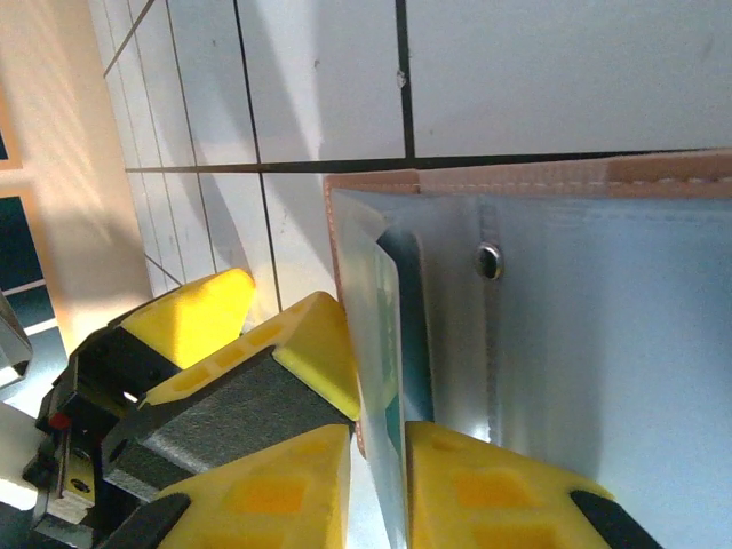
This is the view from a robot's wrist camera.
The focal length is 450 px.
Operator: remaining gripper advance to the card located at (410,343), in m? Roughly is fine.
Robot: Approx. 0.02 m
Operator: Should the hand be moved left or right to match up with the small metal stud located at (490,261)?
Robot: Right
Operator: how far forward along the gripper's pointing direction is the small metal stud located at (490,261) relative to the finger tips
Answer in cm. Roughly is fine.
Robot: Approx. 1 cm
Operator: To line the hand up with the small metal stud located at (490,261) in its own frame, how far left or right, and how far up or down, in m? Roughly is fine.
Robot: Right by 0.02 m; up by 0.04 m
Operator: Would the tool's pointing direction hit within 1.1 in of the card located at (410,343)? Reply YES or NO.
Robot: YES
